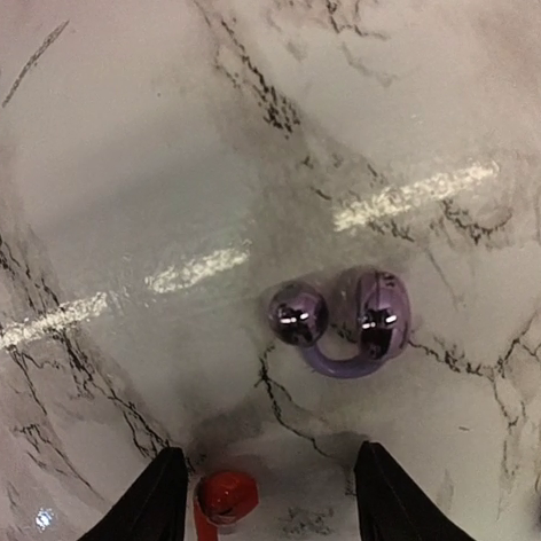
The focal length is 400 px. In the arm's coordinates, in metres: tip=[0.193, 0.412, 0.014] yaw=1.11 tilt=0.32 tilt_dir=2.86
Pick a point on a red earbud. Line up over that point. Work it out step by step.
Red earbud: pixel (224, 498)
Where the gripper would land: (273, 460)
Error right in the image ≈ -0.013 m
Error up in the image ≈ -0.008 m
Image right, in the arm's axes = (cos(yaw), sin(yaw)) = (cos(1.11), sin(1.11)) = (0.445, 0.896)
Image up, in the arm's axes = (-sin(yaw), cos(yaw)) = (-0.896, 0.445)
Move = error right × image right + error up × image up = -0.013 × (0.445, 0.896) + (-0.008) × (-0.896, 0.445) = (0.001, -0.015) m
Target = tip + move = (0.193, 0.412) + (0.001, -0.015) = (0.194, 0.397) m
Length of the move = √(0.001² + (-0.015)²) = 0.015 m
Lined up to begin with (within 0.02 m)? 0.015 < 0.02, so yes
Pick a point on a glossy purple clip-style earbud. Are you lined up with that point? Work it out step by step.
Glossy purple clip-style earbud: pixel (381, 315)
Where the gripper would land: (273, 460)
Error right in the image ≈ 0.022 m
Error up in the image ≈ 0.044 m
Image right, in the arm's axes = (cos(yaw), sin(yaw)) = (cos(1.11), sin(1.11)) = (0.445, 0.896)
Image up, in the arm's axes = (-sin(yaw), cos(yaw)) = (-0.896, 0.445)
Move = error right × image right + error up × image up = 0.022 × (0.445, 0.896) + 0.044 × (-0.896, 0.445) = (-0.030, 0.039) m
Target = tip + move = (0.193, 0.412) + (-0.030, 0.039) = (0.163, 0.451) m
Length of the move = √((-0.030)² + 0.039²) = 0.049 m
Lined up (within 0.02 m)? 0.049 ≥ 0.02, so no
